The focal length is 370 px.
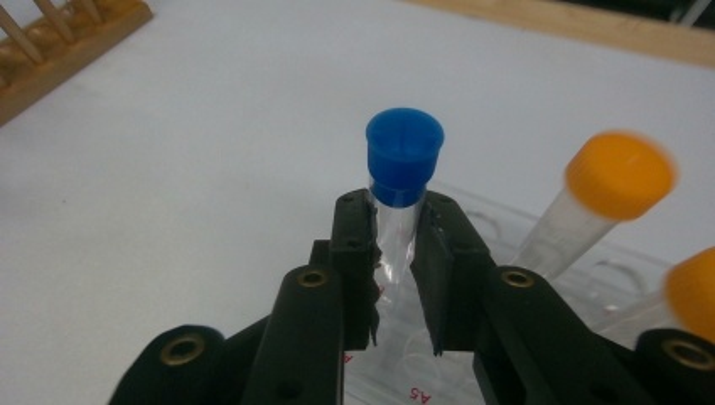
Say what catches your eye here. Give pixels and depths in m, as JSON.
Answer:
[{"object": "orange-capped vial", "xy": [619, 176], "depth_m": 0.086}, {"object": "blue-capped vial", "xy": [403, 169], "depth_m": 0.068}]

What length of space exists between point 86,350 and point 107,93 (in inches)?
7.92

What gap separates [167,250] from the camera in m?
0.210

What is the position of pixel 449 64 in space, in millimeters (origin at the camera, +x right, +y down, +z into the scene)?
(76, -112, 299)

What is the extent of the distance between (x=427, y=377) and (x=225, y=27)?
0.331 meters

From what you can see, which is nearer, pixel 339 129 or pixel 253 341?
pixel 253 341

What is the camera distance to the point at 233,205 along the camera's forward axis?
0.227m

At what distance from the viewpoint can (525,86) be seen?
0.283 m

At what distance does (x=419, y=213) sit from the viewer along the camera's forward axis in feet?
0.298

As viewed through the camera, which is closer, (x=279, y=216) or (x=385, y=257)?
(x=385, y=257)

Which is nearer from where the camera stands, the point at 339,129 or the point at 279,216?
the point at 279,216

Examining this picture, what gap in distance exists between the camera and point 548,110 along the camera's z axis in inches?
10.55

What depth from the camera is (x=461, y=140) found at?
25.3cm

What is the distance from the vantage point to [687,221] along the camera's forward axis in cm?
21.4

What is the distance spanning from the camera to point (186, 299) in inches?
7.63

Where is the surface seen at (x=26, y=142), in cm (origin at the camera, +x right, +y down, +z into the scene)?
(-23.5, -4.2, 25.9)

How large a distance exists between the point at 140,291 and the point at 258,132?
12.6 cm

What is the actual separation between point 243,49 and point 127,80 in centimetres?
9.7
